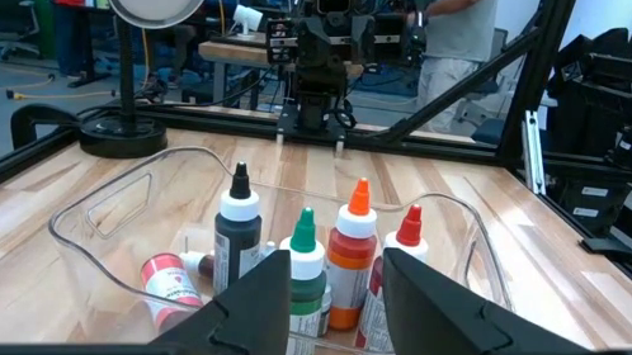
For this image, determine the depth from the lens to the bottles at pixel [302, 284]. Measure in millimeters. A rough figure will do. 243 millimeters
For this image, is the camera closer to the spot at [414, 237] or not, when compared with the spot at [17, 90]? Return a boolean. true
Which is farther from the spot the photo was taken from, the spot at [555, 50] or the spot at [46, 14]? the spot at [46, 14]
